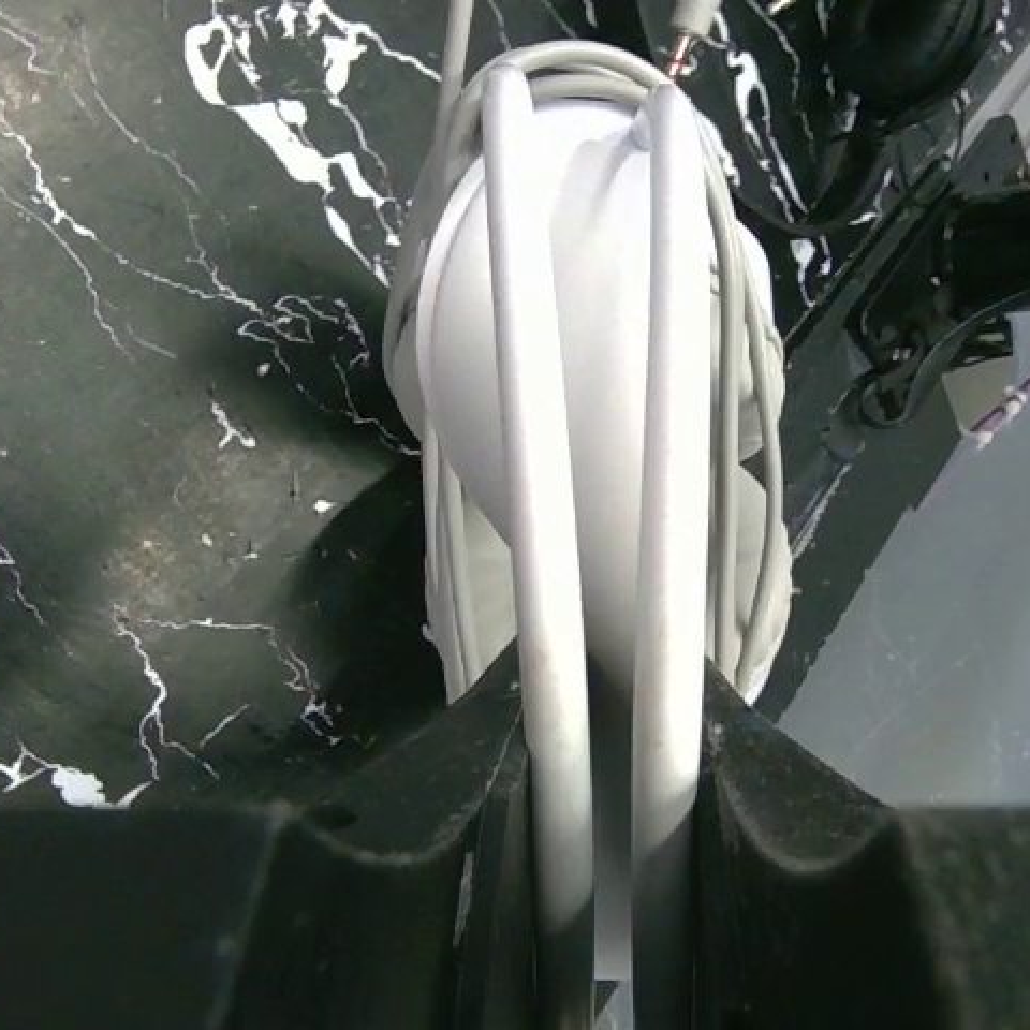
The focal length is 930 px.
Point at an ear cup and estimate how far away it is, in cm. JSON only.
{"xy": [904, 52], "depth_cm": 39.7}
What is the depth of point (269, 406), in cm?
26.4
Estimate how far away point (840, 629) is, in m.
0.461
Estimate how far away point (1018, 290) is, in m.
0.463
